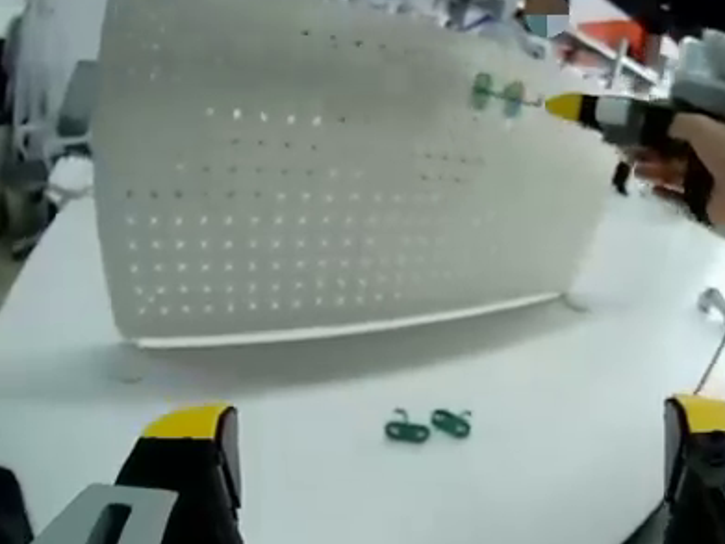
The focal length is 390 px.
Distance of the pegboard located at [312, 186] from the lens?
I'd say 38.7 cm.

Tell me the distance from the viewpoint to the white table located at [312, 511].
The depth is 28.0 cm.

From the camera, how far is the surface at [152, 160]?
31.6 cm or so.

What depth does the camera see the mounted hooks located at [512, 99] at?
41.0 cm from the camera.

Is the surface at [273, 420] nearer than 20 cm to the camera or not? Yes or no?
no

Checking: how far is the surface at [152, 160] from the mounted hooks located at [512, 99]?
It comes to 39.9 cm.

